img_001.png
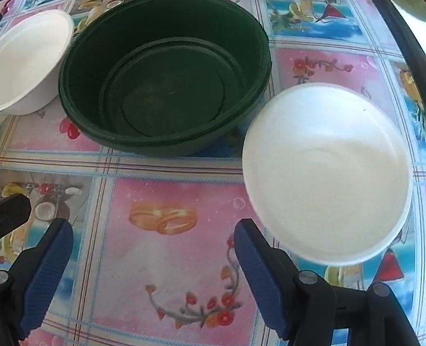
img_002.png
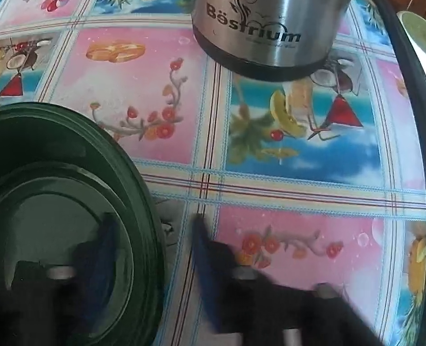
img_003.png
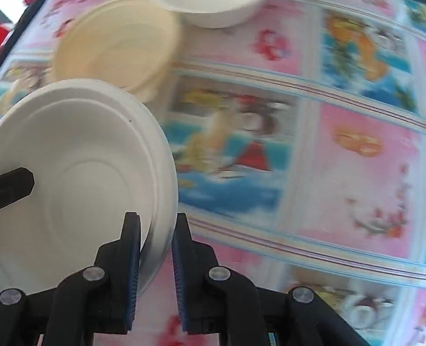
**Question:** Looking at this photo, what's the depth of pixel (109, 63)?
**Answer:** ~11.2 in

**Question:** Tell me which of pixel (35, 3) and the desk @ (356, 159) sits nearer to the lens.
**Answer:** the desk @ (356, 159)

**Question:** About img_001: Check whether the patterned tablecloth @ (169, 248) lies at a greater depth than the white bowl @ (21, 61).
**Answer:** no

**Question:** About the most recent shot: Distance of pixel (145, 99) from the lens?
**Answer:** ~8.7 in

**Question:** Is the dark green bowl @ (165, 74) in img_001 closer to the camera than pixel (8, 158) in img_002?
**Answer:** no

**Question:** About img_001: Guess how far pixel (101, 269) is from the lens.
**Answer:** ~7.7 in

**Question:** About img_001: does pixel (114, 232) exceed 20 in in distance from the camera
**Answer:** no

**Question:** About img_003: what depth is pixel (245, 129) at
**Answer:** ~9.8 in

